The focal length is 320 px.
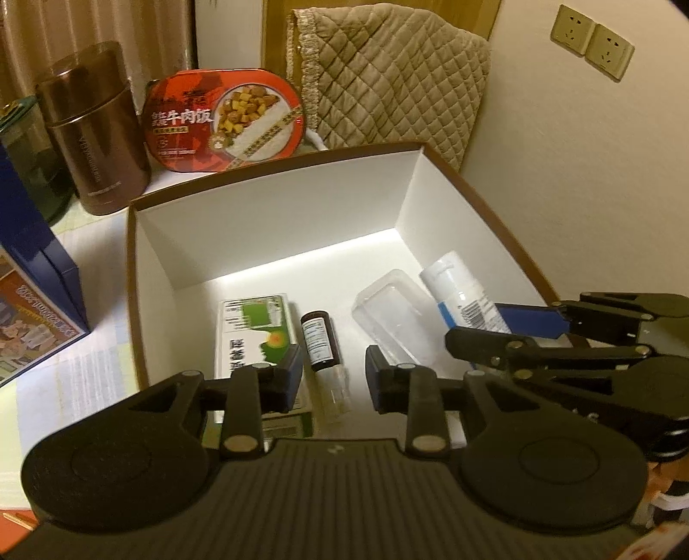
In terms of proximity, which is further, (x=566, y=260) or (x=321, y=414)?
(x=566, y=260)

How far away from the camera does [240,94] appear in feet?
1.018

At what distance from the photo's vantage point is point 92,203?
0.299 meters

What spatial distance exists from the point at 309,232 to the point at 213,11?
2.372ft

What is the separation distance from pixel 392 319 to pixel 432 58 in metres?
0.458

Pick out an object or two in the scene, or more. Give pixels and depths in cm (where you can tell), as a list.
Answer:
- clear cap (333,391)
- clear plastic case (396,318)
- brown metal canister (94,129): 24.2 cm
- red meal tray (224,120): 32.8 cm
- quilted cover (387,82): 43.7 cm
- white bottle (456,288): 17.1 cm

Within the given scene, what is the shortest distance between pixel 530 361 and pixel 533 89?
0.654 metres

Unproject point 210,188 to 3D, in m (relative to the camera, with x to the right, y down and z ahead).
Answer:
(-0.087, -0.059, 0.205)

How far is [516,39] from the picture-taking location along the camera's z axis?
1.504ft

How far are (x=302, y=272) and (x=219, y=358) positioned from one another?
5.15 inches

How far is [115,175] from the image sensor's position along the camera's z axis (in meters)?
0.295

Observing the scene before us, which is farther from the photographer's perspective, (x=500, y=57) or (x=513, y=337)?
(x=500, y=57)

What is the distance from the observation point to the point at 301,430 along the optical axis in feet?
0.569

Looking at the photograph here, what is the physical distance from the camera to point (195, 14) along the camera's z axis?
0.762 meters

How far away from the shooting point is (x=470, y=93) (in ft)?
1.722

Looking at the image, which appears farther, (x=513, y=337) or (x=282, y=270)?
(x=282, y=270)

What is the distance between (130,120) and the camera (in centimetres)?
28.1

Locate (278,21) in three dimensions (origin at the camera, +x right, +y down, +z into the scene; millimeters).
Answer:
(-80, -353, 343)
